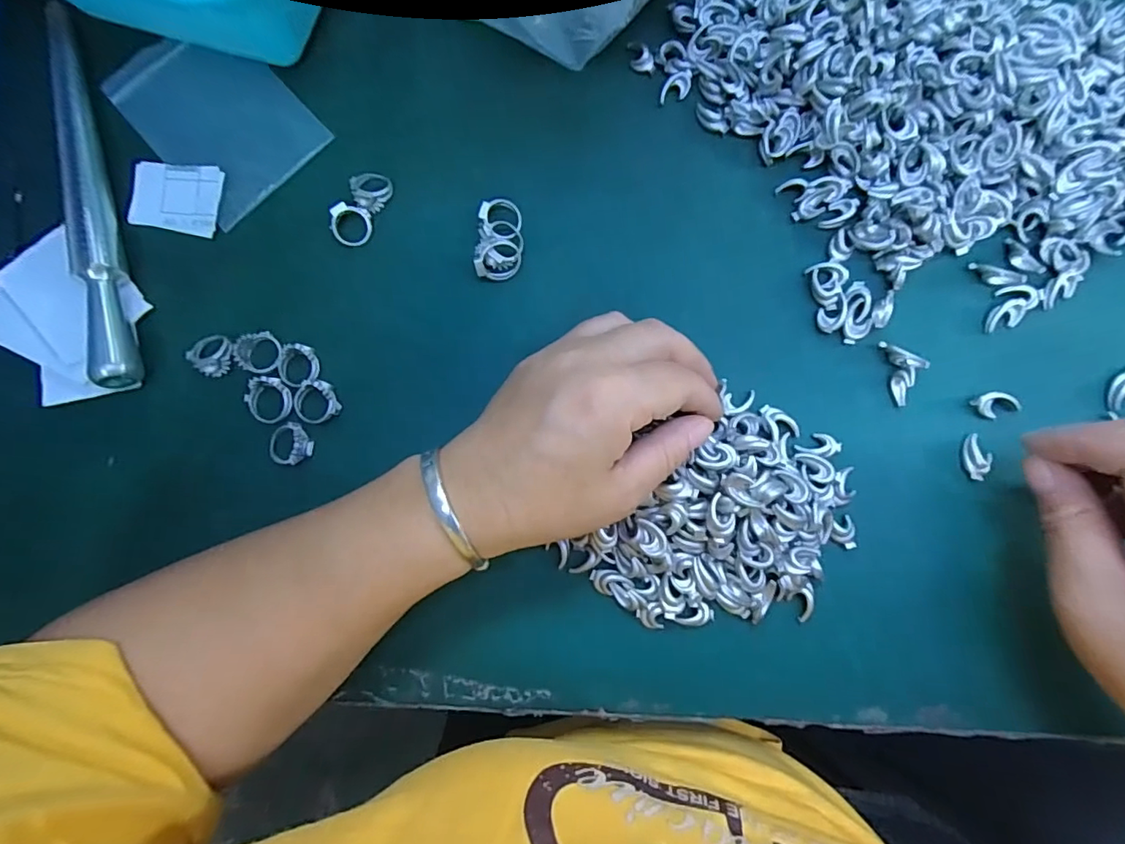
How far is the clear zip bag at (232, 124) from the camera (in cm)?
29.6
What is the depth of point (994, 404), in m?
0.25
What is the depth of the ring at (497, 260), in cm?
27.1
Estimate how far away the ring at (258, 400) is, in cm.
27.3
